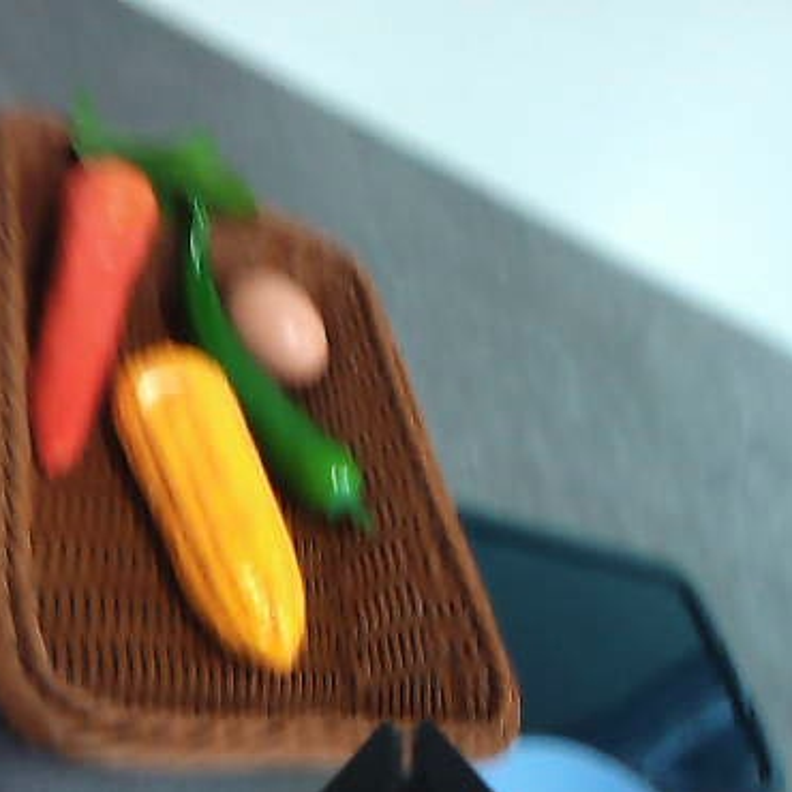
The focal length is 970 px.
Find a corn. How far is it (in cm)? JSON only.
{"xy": [210, 508], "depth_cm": 34.6}
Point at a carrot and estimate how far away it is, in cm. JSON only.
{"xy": [95, 300], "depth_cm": 37.8}
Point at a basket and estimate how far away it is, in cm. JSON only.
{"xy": [52, 686], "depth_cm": 25.4}
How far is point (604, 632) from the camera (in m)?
0.548
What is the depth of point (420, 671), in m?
0.384
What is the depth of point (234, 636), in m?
0.338
